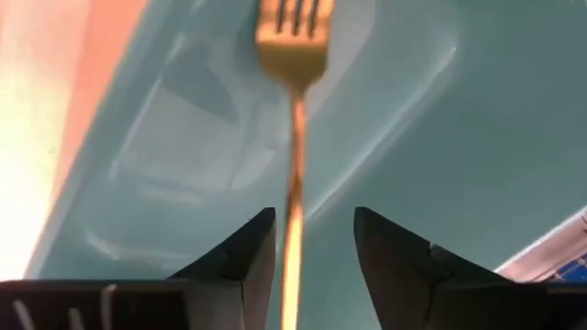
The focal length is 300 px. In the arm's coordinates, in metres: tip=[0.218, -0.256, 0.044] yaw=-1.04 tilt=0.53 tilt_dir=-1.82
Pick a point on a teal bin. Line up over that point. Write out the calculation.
Teal bin: at (440, 137)
Spot straight below the gripper: (278, 149)
Gap right in the picture ≈ 0.069 m
Gap up in the picture ≈ 0.007 m
Picture right, in the arm's axes = (cos(yaw), sin(yaw)) = (cos(-1.04), sin(-1.04)) = (0.506, -0.862)
Picture up, in the arm's axes = (-sin(yaw), cos(yaw)) = (0.862, 0.506)
Move = gap right · picture right + gap up · picture up = 0.069 · (0.506, -0.862) + 0.007 · (0.862, 0.506) = (0.041, -0.056) m
Goal = tip + move = (0.218, -0.256) + (0.041, -0.056) = (0.259, -0.312) m
Length of the move = √(0.041² + (-0.056)²) = 0.069 m
Lined up to begin with (within 0.02 m)? 0.069 ≥ 0.02, so no
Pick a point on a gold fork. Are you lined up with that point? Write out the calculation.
Gold fork: at (293, 110)
Spot straight below the gripper: (278, 149)
Gap right in the picture ≈ 0.006 m
Gap up in the picture ≈ 0.022 m
Picture right, in the arm's axes = (cos(yaw), sin(yaw)) = (cos(-1.04), sin(-1.04)) = (0.506, -0.862)
Picture up, in the arm's axes = (-sin(yaw), cos(yaw)) = (0.862, 0.506)
Move = gap right · picture right + gap up · picture up = 0.006 · (0.506, -0.862) + 0.022 · (0.862, 0.506) = (0.022, 0.006) m
Goal = tip + move = (0.218, -0.256) + (0.022, 0.006) = (0.240, -0.250) m
Length of the move = √(0.022² + 0.006²) = 0.023 m
Lined up (within 0.02 m)? 0.023 ≥ 0.02, so no
